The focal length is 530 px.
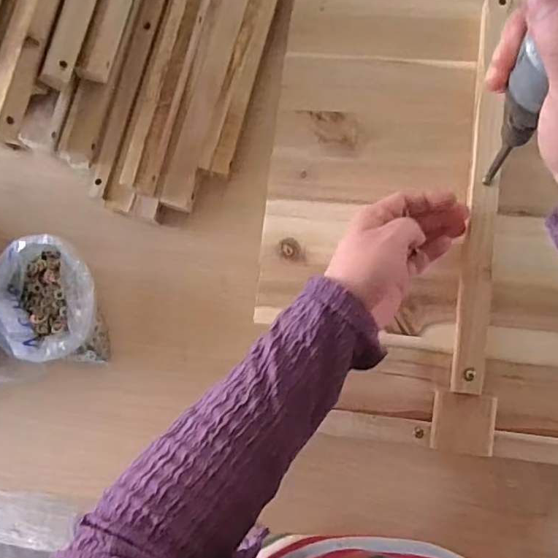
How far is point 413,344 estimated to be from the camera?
1.429ft

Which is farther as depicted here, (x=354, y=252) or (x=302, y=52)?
(x=302, y=52)

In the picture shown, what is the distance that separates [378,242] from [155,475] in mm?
207

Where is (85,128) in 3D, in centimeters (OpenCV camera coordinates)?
(-17.4, -13.5, 49.4)

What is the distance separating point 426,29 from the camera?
49.4cm

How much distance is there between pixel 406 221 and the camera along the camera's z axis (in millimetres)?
376

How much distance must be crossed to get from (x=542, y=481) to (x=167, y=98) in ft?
1.507

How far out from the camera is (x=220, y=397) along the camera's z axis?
0.342 metres

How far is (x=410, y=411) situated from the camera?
423mm

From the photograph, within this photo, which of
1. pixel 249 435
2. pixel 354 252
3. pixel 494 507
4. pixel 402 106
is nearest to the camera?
pixel 249 435

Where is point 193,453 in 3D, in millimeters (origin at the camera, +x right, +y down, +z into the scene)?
(-53, 107, 323)

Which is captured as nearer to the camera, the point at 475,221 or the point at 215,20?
the point at 475,221

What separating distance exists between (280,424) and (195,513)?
0.243 ft

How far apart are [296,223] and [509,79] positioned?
220 mm

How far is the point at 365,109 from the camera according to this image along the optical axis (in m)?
0.476

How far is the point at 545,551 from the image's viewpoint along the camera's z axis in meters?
0.408

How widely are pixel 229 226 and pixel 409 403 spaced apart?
0.727ft

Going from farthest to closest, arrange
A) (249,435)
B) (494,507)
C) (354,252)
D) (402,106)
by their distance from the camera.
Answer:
(402,106), (494,507), (354,252), (249,435)

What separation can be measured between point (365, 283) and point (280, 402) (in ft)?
0.315

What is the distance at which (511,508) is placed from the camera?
416 millimetres

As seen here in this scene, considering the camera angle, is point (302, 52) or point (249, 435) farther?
point (302, 52)

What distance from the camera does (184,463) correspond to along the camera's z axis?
0.319 m

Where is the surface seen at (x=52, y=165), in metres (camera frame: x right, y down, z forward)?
(-0.221, -0.110, 0.536)
